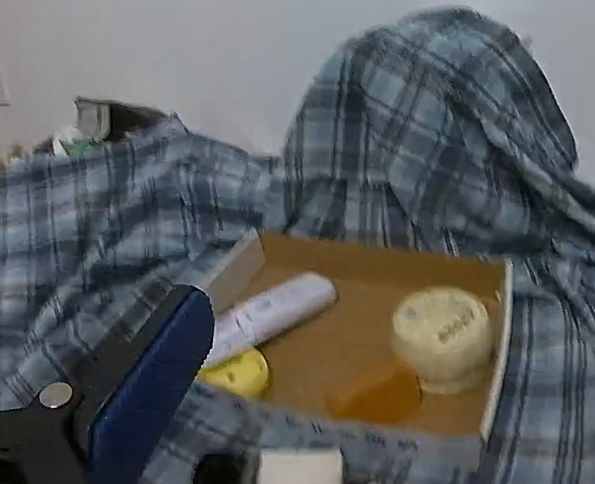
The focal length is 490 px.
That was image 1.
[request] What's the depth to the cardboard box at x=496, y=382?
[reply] 27.7 centimeters
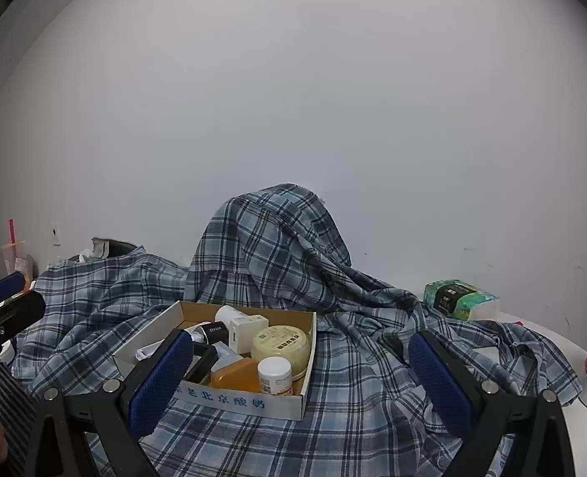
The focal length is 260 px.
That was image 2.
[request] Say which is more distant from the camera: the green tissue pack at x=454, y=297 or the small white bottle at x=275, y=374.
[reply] the green tissue pack
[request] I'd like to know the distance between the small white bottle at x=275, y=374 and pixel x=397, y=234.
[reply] 41.5 centimeters
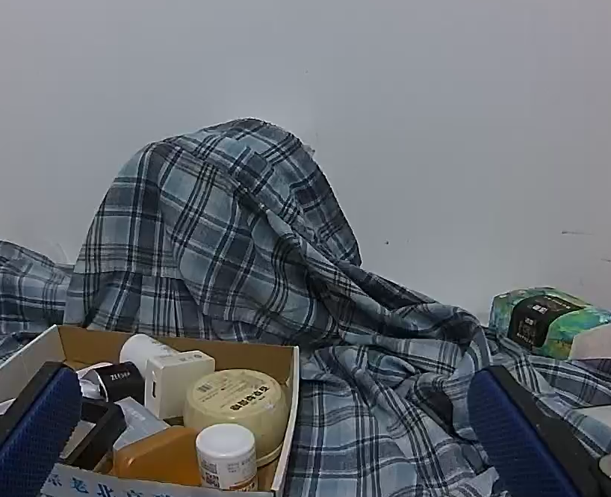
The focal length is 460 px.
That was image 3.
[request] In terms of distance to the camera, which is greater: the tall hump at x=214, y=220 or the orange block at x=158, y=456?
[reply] the tall hump
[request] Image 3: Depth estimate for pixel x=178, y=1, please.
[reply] 50.2 centimeters
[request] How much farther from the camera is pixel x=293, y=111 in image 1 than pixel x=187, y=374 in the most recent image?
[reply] 29.8 centimeters
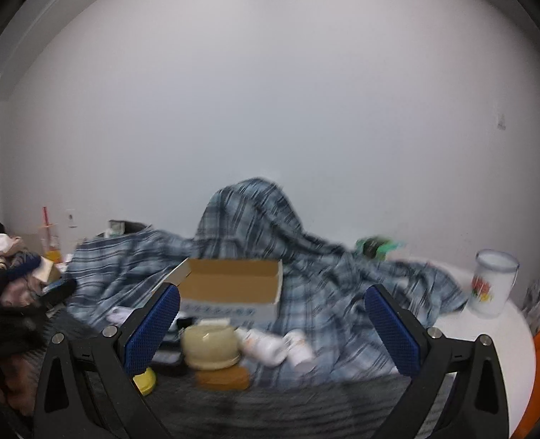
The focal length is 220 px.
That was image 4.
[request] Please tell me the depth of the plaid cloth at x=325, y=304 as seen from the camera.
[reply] 35.8 centimeters
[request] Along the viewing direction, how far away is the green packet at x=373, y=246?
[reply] 53.5 centimeters
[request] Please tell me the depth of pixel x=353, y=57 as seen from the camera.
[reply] 54.2 centimeters
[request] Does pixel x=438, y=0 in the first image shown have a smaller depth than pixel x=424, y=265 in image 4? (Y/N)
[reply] N
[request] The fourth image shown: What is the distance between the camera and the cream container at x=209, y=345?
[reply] 22.3 centimeters
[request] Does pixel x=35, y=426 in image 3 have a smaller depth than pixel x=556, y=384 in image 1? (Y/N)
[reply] Y
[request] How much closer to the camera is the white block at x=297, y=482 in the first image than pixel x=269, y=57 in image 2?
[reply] 23.0 centimeters
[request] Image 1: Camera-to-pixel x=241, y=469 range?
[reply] 25.8 centimeters
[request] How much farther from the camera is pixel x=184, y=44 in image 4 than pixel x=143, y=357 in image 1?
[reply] 48.8 centimeters
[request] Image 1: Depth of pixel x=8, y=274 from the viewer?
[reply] 44.6 centimeters
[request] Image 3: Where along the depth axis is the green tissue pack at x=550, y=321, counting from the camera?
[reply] 41.6 centimeters
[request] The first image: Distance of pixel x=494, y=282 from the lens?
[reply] 39.3 centimeters
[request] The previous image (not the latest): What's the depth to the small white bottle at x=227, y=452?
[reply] 22.6 centimeters
